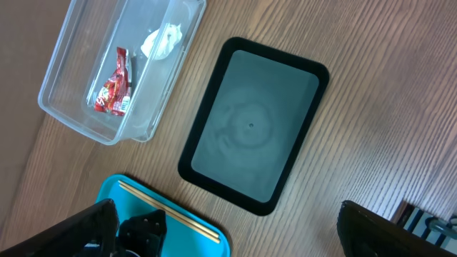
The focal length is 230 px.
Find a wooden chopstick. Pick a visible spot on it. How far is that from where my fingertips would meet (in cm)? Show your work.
Where the fingertips would meet: at (225, 212), depth ≈ 9.5 cm
Wooden chopstick: at (189, 222), depth ≈ 45.5 cm
Ahead = object depth − fingertip depth = 45.5 − 9.5 = 36.0 cm
Right of the fingertips ≈ -7.2 cm
Down from the fingertips ≈ 15.2 cm
Straight-line distance = √(ahead² + right² + down²) = √(36.0² + (-7.2)² + 15.2²) = 39.7 cm
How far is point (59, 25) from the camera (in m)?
0.495
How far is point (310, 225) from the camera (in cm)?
40.9
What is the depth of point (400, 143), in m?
0.375
